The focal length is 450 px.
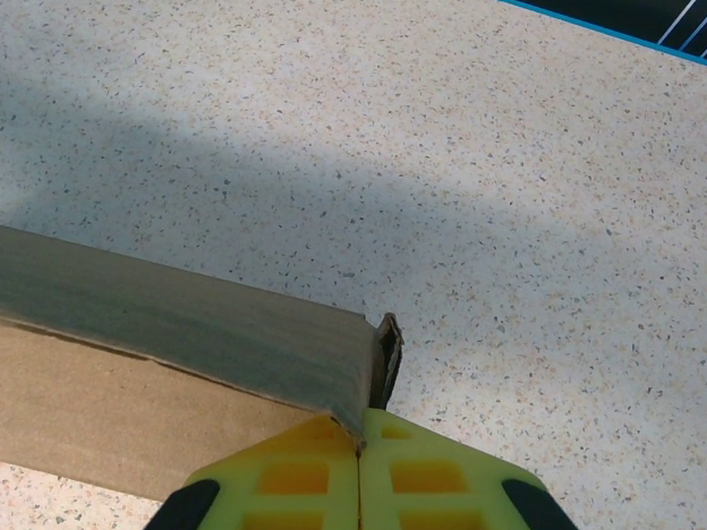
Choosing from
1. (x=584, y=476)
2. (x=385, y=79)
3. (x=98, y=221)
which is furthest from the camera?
(x=385, y=79)

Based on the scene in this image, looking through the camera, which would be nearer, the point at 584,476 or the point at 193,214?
the point at 584,476

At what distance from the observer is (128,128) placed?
1.057 feet

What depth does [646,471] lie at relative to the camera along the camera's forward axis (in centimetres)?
25.0

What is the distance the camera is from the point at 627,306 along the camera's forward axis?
285mm

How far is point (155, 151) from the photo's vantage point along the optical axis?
0.316 metres

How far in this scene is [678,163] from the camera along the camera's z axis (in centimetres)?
32.6

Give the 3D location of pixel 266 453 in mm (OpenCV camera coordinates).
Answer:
(-14, 31, 71)

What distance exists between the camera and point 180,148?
1.041 feet

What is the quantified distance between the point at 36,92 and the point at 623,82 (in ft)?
1.494

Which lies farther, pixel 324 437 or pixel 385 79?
pixel 385 79

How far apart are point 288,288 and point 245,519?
0.227m

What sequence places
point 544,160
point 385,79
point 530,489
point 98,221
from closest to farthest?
1. point 530,489
2. point 98,221
3. point 544,160
4. point 385,79

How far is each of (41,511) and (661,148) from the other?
46.4 cm

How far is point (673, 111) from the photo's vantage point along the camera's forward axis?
1.126 ft

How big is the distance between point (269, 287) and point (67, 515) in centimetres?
16.3

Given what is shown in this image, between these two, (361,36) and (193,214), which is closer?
(193,214)

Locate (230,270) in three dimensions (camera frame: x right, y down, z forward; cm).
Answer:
(-7.9, 0.3, 28.5)

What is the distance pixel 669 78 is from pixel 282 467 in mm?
430

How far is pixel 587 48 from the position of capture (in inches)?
14.33

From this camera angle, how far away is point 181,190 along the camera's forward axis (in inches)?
12.01

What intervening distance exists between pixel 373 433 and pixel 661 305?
0.937 ft

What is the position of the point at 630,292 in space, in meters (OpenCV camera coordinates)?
(0.181, 0.018, 0.289)
